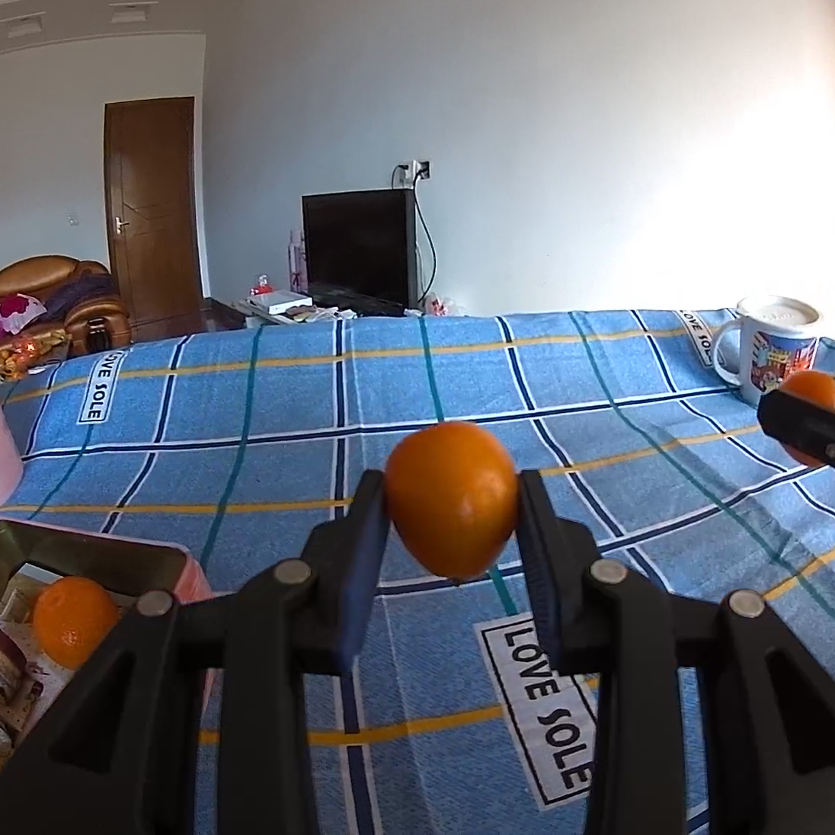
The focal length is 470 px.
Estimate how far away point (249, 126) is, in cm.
272.3
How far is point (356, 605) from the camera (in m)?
0.077
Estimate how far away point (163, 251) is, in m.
3.613
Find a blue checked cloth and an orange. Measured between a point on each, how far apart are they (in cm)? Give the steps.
Blue checked cloth: at (228, 444), depth ≈ 32.7 cm
Orange: at (449, 478), depth ≈ 10.6 cm
Gap in the image plane ≈ 17.4 cm
Depth gap = 32.7 - 10.6 = 22.1 cm
Total distance = √(gap in the image plane² + depth gap²) = √(17.4² + 22.1²) = 28.1 cm
